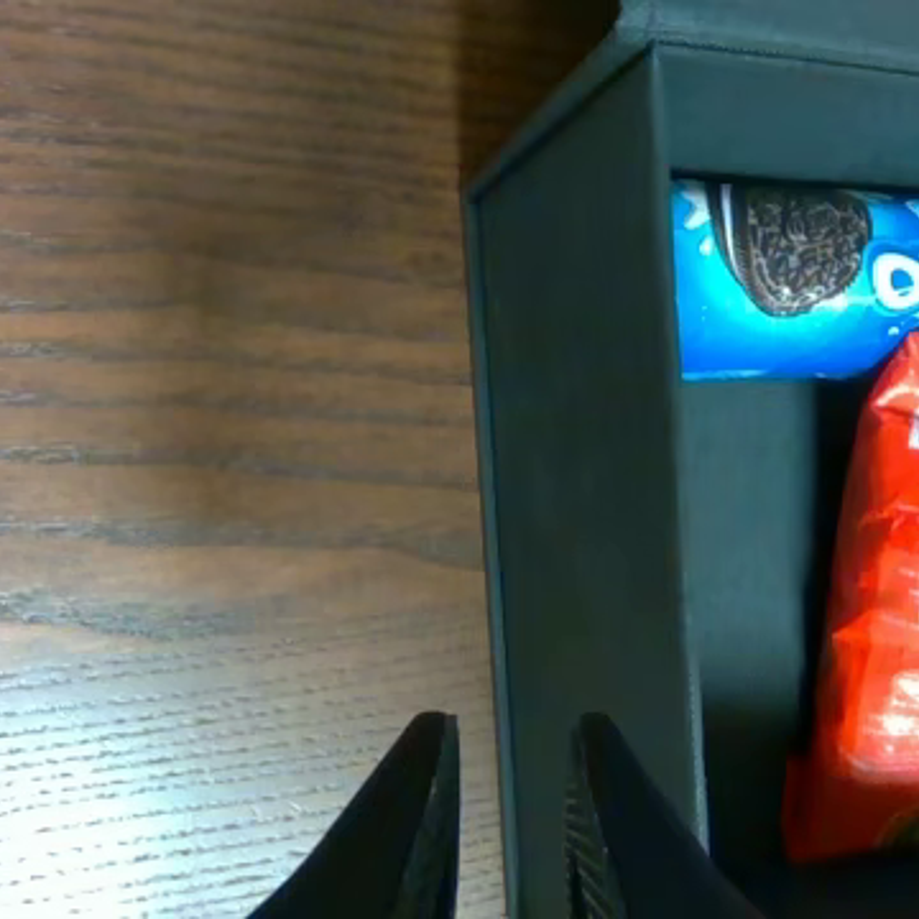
Please state the horizontal and vertical adjustment that aligns the gripper's axis with the blue Oreo pack. Report lengths in cm. right: 6.7 cm, then up: 3.1 cm
how far forward must the claw go to be level with the blue Oreo pack
Report lengths in cm. 10.6 cm
